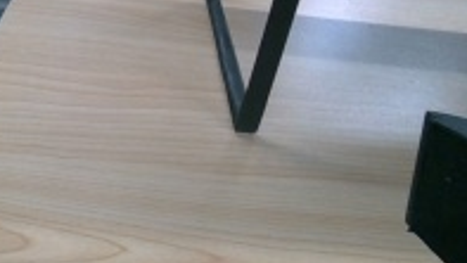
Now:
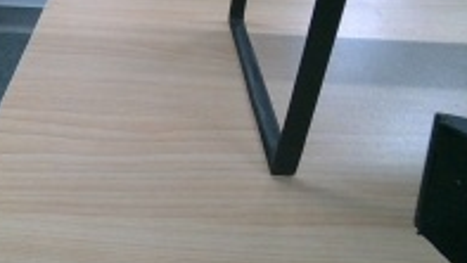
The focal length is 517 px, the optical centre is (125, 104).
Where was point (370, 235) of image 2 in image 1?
[321, 187]
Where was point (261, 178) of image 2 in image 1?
[226, 134]
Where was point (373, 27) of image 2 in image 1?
[341, 9]
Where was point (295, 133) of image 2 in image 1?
[257, 96]
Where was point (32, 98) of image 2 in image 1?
[11, 52]
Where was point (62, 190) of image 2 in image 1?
[37, 135]
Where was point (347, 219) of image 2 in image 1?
[301, 172]
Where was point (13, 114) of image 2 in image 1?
out of view
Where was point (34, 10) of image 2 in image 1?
out of view
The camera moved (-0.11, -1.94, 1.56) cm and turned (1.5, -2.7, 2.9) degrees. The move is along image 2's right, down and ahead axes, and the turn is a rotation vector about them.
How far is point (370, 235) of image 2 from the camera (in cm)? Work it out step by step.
Same point in image 1: (321, 187)
Lens distortion: small
Without the rotation = (321, 187) rotated by (-1.5, 2.7, -2.9) degrees = (355, 192)
Shift in y = 192 - 235 = -43 px
Pixels from centre = 192 - 104 = 88 px
Depth = (focal length * move down - pixels from centre * move ahead) / shift = (517 * (-1.94) - 88 * 1.56) / (-43) = (-1002.98 - 137.28) / (-43) = -1140.26 / (-43) = 26.5 cm
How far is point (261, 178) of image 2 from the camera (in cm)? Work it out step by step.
Same point in image 1: (226, 134)
Lens distortion: small
Without the rotation = (226, 134) rotated by (-1.5, 2.7, -2.9) degrees = (253, 142)
Shift in y = 142 - 178 = -36 px
Pixels from centre = 142 - 104 = 38 px
Depth = (focal length * move down - pixels from centre * move ahead) / shift = (517 * (-1.94) - 38 * 1.56) / (-36) = (-1002.98 - 59.28) / (-36) = -1062.26 / (-36) = 29.5 cm
